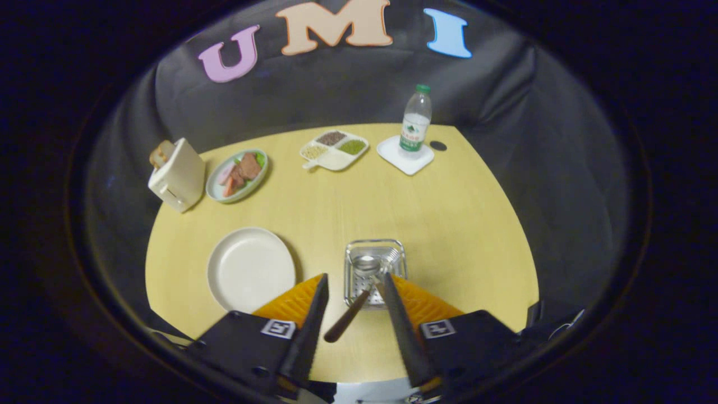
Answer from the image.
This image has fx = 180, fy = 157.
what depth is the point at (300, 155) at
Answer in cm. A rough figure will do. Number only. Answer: 47
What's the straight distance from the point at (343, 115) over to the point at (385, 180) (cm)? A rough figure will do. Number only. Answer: 38
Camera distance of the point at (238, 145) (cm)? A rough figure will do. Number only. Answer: 57
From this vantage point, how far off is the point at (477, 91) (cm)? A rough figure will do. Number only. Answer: 41
